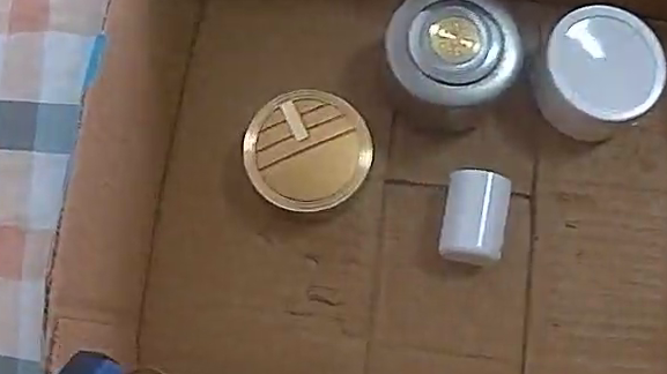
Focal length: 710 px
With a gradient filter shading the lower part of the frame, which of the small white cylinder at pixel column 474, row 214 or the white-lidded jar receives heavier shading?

The small white cylinder.

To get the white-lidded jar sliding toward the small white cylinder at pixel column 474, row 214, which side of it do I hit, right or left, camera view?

Right.

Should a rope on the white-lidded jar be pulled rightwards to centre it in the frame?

No.

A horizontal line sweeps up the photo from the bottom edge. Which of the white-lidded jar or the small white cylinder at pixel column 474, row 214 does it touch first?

The small white cylinder.

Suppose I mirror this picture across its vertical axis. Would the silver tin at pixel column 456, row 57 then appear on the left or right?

Left.

